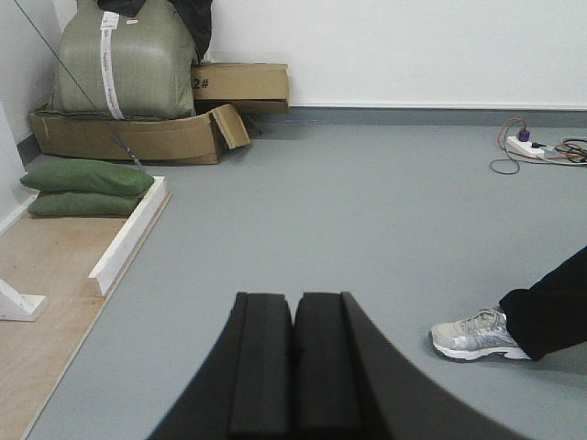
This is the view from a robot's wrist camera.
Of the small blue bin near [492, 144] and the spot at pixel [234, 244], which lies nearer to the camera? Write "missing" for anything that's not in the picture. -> missing
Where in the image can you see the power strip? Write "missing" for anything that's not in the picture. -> [520, 143]
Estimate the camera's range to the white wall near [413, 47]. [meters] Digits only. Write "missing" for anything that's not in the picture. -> 2.39
